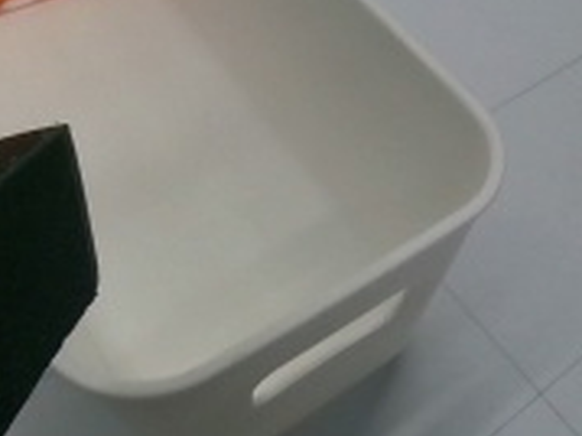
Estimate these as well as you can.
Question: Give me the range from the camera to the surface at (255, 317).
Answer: 22.5 cm

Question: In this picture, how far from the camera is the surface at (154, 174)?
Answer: 25.4 cm

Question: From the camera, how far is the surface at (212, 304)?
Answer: 22.8 cm

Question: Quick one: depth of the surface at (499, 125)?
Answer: 26.7 cm

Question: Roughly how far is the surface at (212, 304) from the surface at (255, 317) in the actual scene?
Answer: 1.4 cm

